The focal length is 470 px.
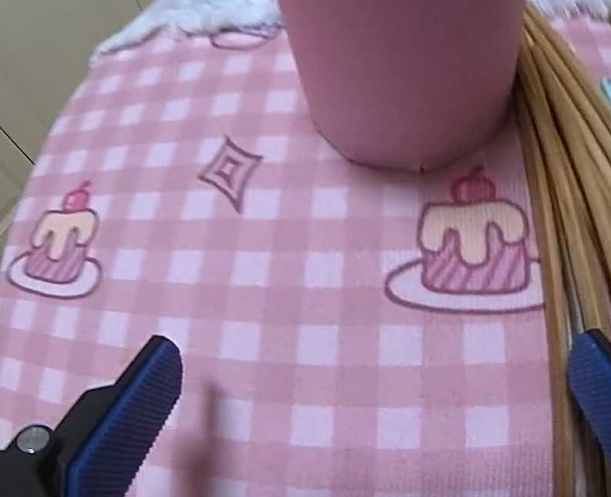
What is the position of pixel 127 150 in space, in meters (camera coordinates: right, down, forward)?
(-0.078, -0.041, 0.193)

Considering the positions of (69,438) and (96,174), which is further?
(96,174)

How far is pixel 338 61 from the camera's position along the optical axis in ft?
0.418

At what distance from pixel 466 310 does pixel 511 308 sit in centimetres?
1.4

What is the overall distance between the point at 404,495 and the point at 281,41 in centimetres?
18.9

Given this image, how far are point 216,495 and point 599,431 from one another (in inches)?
4.12

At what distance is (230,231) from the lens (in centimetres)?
16.4

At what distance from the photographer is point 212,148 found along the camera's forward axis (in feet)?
0.598

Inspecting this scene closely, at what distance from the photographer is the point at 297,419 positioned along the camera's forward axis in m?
0.131

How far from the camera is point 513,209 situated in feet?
0.474

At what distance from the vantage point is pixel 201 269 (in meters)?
0.159

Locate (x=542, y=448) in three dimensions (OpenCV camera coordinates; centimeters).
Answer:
(6.3, 5.7, 11.1)

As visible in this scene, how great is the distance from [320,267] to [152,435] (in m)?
0.074

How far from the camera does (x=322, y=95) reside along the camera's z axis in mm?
149

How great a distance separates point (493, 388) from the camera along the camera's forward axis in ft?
0.400

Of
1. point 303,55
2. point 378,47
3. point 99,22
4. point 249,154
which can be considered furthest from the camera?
point 99,22

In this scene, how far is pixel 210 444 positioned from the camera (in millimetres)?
132

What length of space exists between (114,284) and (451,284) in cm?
11.7

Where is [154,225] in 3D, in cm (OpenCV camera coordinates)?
(-5.7, -0.8, 17.2)

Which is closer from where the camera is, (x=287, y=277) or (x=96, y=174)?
(x=287, y=277)

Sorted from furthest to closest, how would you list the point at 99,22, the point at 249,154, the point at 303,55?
the point at 99,22, the point at 249,154, the point at 303,55

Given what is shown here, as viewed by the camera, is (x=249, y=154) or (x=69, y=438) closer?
(x=69, y=438)

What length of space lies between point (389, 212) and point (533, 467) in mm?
92
